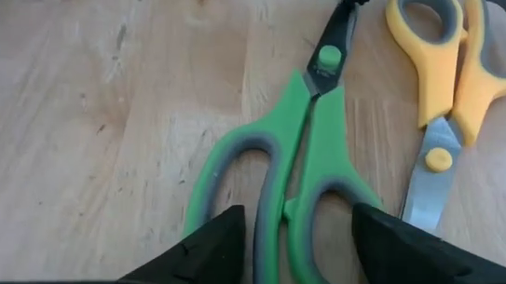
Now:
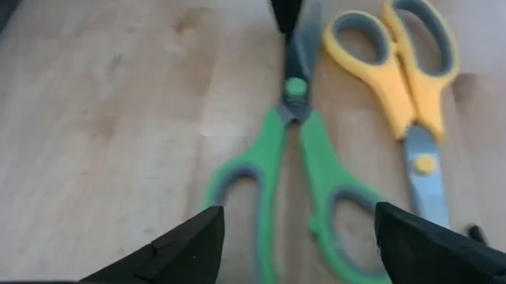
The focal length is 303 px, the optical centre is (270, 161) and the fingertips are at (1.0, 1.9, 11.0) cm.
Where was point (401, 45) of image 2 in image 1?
[470, 33]
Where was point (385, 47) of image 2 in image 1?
[451, 30]
